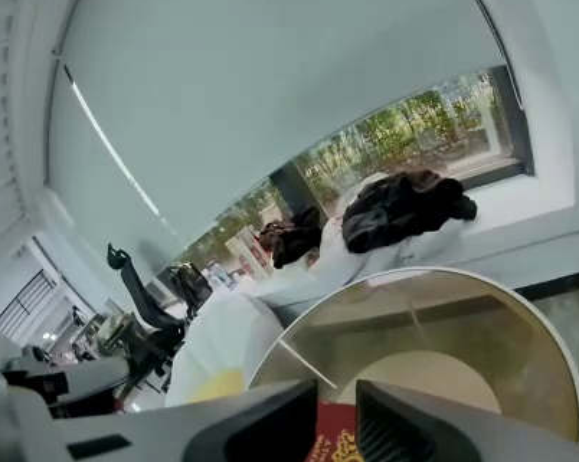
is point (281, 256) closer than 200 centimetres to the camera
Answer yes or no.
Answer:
yes
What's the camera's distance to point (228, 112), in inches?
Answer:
33.0 inches
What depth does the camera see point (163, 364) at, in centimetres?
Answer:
145.4 centimetres
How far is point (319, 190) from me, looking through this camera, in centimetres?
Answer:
109.5 centimetres
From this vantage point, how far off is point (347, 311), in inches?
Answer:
20.4 inches
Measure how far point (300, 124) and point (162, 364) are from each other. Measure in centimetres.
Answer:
180.8 centimetres
